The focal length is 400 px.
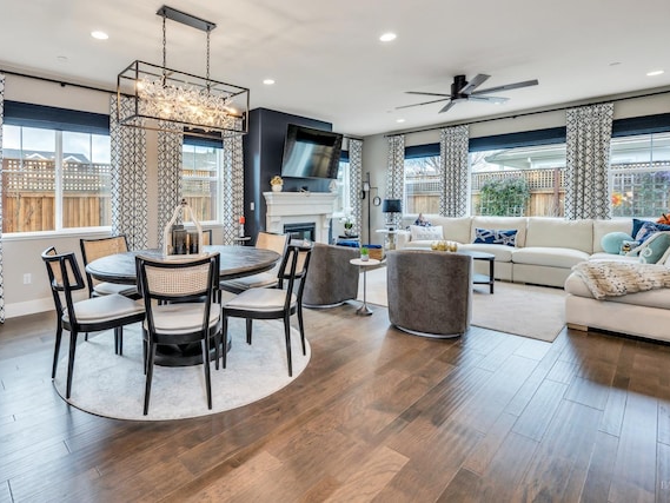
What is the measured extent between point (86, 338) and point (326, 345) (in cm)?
212

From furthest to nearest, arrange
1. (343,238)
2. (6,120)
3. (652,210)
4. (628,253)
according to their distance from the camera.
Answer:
(343,238) > (652,210) > (628,253) > (6,120)

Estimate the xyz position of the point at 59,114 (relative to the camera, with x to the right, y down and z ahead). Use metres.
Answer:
(-3.18, -1.57, 4.49)

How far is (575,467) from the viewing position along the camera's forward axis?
6.18 ft

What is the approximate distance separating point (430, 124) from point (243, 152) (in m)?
3.72

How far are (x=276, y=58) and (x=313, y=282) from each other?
2424 millimetres

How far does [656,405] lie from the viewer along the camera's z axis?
8.06 ft

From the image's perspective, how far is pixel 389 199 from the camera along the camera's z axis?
8.03 m

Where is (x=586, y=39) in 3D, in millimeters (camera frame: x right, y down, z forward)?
(2370, -1997, 3799)

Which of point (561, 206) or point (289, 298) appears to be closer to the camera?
point (289, 298)

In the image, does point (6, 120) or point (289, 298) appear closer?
point (289, 298)

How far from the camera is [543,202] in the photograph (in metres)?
7.06

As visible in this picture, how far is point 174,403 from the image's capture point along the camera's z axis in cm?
239

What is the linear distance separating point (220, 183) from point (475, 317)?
4.46 m

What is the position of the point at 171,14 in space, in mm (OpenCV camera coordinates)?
(-1272, -1837, 3046)

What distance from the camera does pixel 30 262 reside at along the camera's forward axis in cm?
443

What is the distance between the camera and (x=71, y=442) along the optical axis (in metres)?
2.01

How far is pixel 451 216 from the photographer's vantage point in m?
7.64

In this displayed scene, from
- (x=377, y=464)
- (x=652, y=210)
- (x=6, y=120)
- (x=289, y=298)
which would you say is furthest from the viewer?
(x=652, y=210)

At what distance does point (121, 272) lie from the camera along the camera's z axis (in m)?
2.55

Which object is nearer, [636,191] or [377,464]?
[377,464]

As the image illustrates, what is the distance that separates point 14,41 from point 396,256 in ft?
13.1

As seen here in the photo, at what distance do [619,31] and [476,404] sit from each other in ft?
11.7
